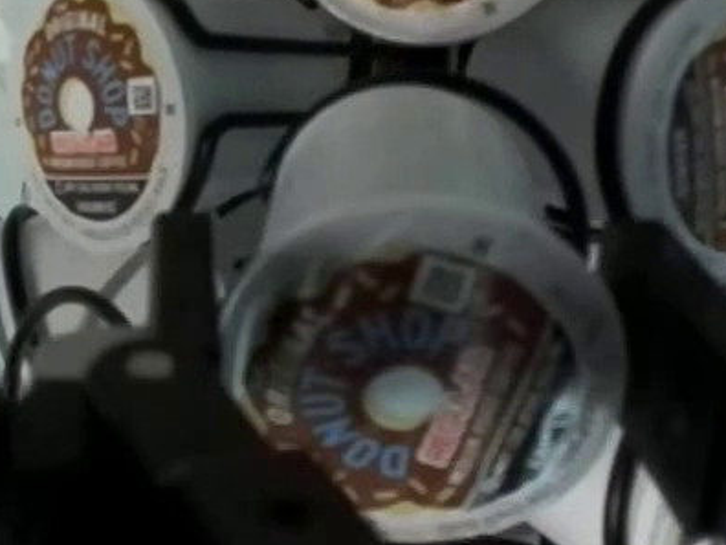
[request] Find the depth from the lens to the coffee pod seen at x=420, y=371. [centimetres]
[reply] Roughly 15.3 cm.
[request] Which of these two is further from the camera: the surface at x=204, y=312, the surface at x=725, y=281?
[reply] Looks like the surface at x=725, y=281.
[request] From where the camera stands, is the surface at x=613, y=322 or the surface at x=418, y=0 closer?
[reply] That would be the surface at x=613, y=322.
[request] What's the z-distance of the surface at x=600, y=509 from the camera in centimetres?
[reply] Roughly 22.9 cm.
